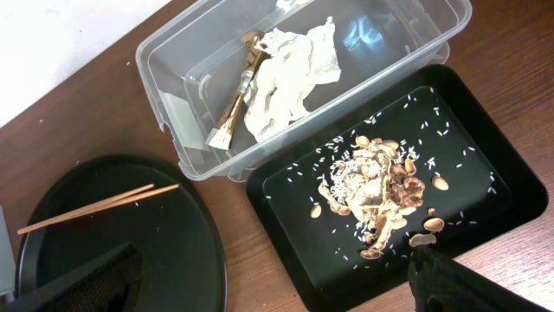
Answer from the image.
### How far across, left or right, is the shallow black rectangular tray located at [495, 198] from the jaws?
9.7 inches to the right or so.

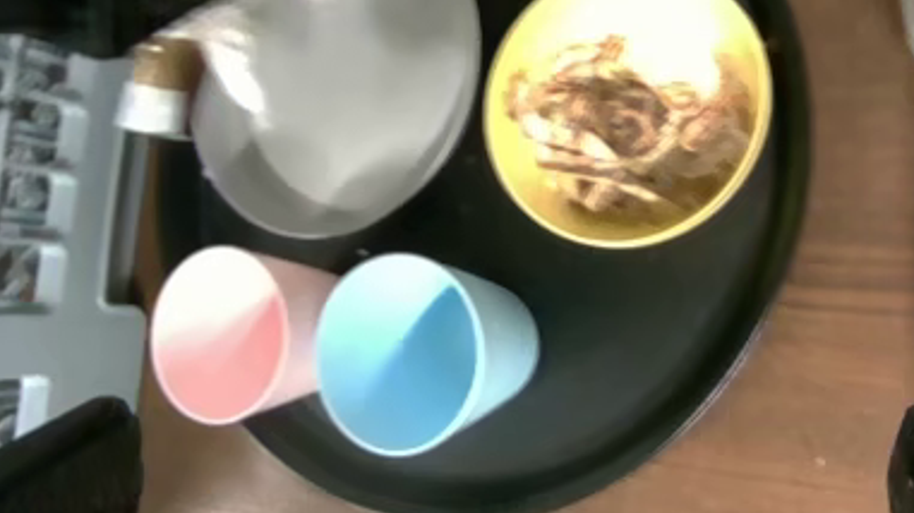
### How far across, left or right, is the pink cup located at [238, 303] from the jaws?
5.2 inches to the left or so.

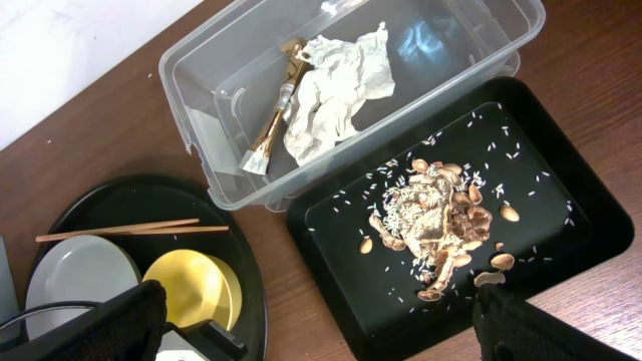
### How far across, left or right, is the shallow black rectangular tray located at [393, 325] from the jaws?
3.1 inches to the right or so.

